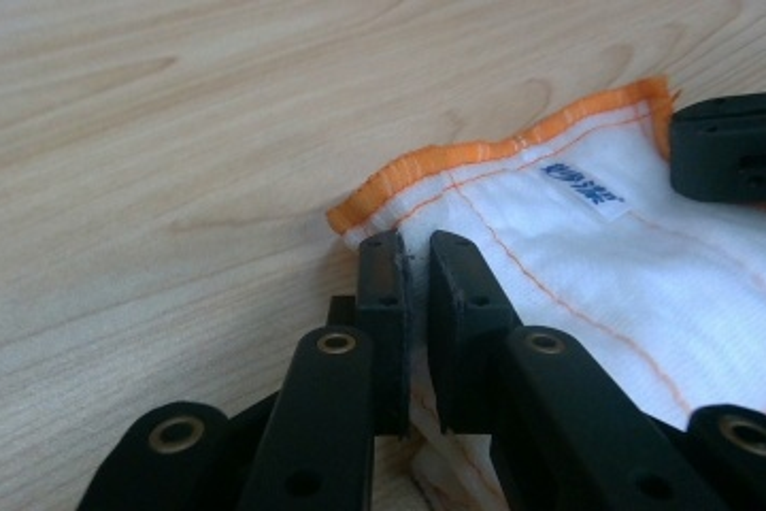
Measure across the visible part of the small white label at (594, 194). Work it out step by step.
Real size: about 2.4 cm
Edge pixels: (552, 164), (621, 214)
Apparent size = sqrt((621 - 552)^2 + (214 - 164)^2) = 85 px
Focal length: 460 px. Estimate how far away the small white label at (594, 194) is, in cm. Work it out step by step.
Distance = focal length * real size / apparent size = 460 * 2.4 / 85 = 13.0 cm
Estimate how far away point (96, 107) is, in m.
0.136
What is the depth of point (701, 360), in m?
0.091
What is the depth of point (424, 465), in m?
0.091
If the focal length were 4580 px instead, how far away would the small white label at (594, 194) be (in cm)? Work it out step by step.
Distance = focal length * real size / apparent size = 4580 * 2.4 / 85 = 129.3 cm
